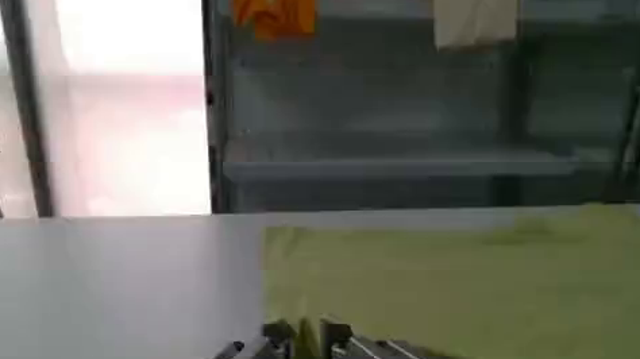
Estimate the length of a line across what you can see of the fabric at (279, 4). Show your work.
True size ≈ 17.8 cm
Opposite edges: (232, 4), (315, 4)
Size in pixels = 315 − 232 = 83 px
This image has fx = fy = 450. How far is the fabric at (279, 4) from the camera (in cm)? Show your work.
Depth = focal length × true size / size in pixels = 450 × 17.8 / 83 = 96.5 cm
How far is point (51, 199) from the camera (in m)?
1.690
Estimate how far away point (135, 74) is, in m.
1.549
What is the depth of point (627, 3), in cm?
98.9
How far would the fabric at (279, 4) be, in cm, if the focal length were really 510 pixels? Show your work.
Depth = focal length × true size / size in pixels = 510 × 17.8 / 83 = 109.4 cm
